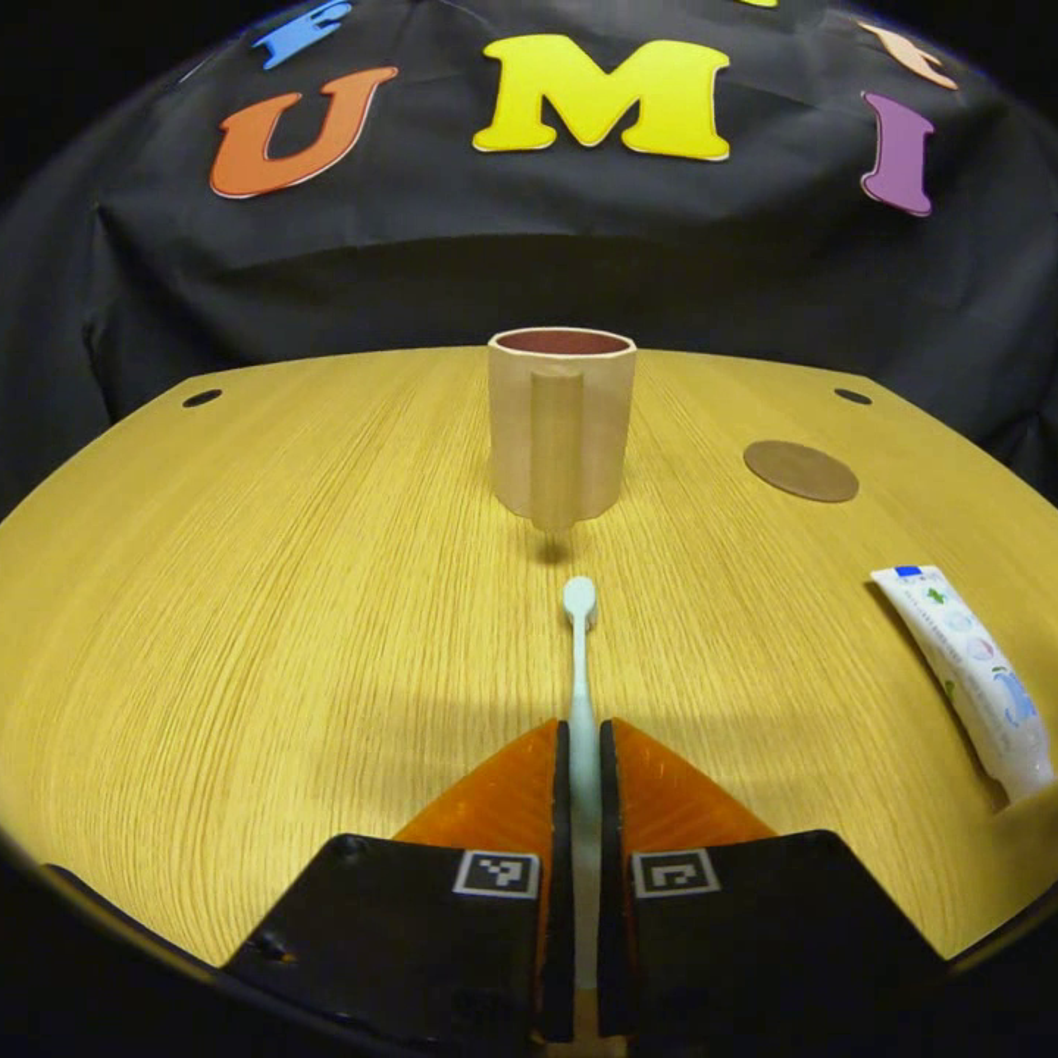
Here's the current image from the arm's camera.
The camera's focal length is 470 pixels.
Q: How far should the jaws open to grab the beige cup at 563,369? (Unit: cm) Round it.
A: 7 centimeters
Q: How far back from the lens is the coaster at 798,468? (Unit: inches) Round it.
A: 13 inches
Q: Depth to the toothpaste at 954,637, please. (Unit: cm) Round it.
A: 17 centimeters
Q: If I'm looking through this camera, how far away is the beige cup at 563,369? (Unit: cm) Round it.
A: 18 centimeters
